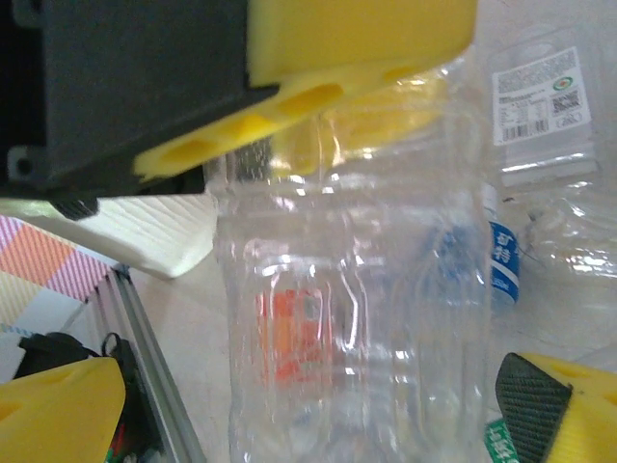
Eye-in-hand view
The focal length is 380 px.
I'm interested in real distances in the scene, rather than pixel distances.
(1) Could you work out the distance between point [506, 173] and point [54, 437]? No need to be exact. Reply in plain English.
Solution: roughly 298 millimetres
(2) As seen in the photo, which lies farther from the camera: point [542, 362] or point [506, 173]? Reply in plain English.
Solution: Looks like point [506, 173].
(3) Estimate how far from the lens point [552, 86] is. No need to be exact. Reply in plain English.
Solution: Its depth is about 283 millimetres.
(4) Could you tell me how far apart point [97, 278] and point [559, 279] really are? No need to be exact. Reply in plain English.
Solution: About 735 millimetres, straight-line.
